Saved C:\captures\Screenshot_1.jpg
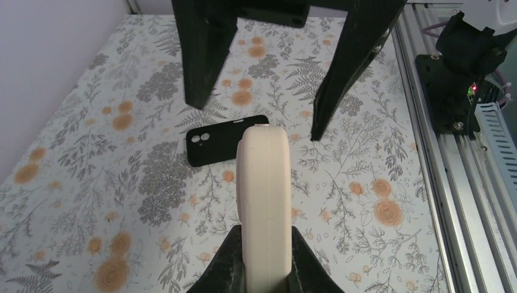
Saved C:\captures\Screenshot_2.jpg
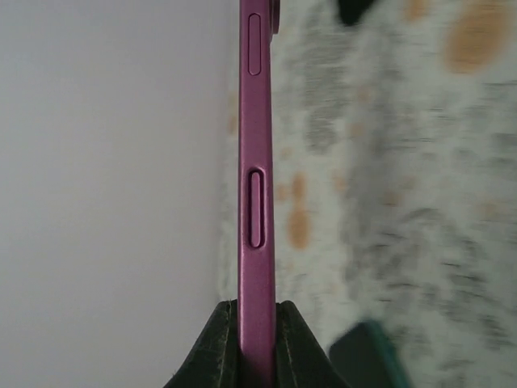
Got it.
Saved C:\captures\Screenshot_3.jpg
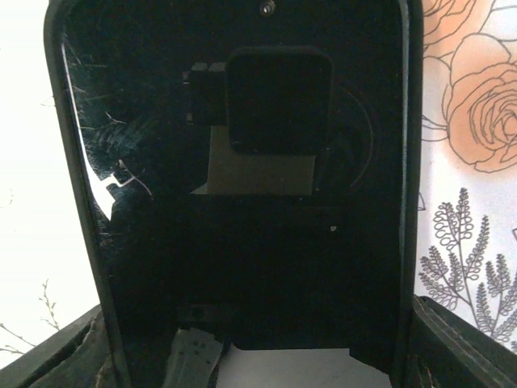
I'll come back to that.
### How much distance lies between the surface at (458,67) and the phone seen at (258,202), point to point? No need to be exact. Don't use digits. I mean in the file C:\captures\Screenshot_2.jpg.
eighteen centimetres

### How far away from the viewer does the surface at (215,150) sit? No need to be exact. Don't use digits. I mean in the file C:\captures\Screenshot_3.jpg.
eight centimetres

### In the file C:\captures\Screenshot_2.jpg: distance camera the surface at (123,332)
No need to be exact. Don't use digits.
fifty-six centimetres

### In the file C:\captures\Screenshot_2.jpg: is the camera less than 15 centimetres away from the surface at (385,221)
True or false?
false

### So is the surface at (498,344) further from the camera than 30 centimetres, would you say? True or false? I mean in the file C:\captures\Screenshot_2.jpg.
false

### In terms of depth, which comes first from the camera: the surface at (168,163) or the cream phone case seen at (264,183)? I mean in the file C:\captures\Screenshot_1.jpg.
the cream phone case seen at (264,183)

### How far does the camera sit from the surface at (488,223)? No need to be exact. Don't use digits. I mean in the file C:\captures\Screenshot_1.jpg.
thirty-six centimetres

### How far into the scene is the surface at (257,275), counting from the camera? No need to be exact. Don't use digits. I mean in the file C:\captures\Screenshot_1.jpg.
seven centimetres

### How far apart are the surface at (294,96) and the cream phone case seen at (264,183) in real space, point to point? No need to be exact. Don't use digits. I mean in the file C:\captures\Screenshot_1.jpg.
forty-eight centimetres

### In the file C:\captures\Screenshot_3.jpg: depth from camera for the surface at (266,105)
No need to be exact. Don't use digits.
eight centimetres

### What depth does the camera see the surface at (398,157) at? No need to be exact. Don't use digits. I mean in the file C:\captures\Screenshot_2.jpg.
twenty-four centimetres

